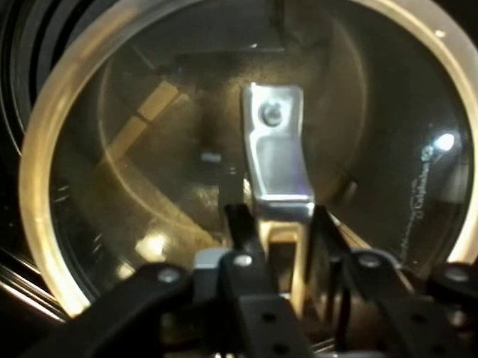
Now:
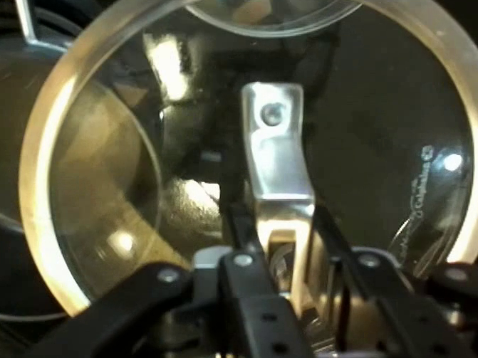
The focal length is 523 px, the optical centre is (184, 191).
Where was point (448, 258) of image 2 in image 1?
moved
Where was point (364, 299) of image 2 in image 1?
on the gripper
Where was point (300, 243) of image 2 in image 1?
moved
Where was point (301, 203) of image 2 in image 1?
moved
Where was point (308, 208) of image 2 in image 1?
moved
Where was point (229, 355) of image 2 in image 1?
on the gripper
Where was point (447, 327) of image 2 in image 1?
on the gripper
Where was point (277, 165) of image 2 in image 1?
moved
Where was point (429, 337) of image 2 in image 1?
on the gripper
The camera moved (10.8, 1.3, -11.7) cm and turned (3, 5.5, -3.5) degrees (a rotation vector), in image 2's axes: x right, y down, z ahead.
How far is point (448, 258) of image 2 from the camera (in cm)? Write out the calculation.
Same point in image 1: it moved, so can't triangulate
Depth ≈ 20.0 cm
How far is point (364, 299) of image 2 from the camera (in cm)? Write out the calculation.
Same point in image 1: it moves with the camera, so can't triangulate
Depth ≈ 11.9 cm
